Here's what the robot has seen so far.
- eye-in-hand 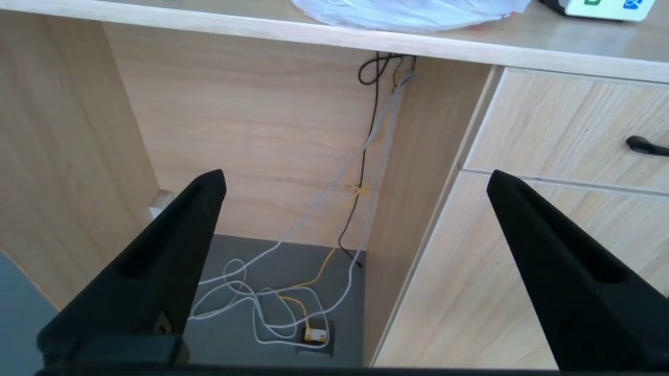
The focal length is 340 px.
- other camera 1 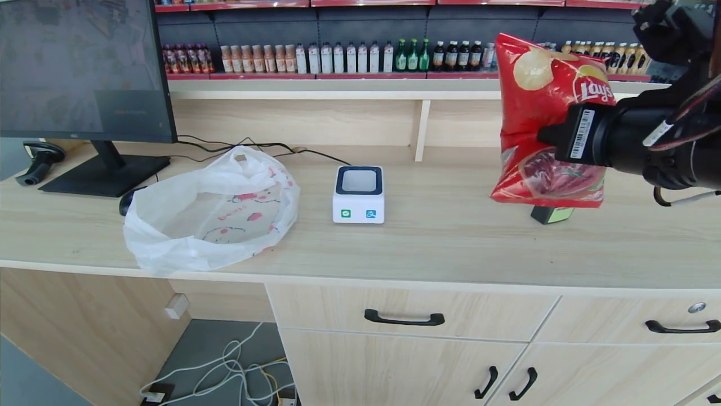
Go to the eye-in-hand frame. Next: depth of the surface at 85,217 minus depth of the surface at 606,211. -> About 41.7 centimeters.
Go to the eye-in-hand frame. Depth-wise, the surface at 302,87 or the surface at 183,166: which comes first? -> The surface at 302,87.
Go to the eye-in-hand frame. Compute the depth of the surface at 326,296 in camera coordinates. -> About 113.5 centimeters.
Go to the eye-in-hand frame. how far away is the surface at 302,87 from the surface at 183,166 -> About 47.7 centimeters.
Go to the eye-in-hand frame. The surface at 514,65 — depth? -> About 32.1 centimeters.
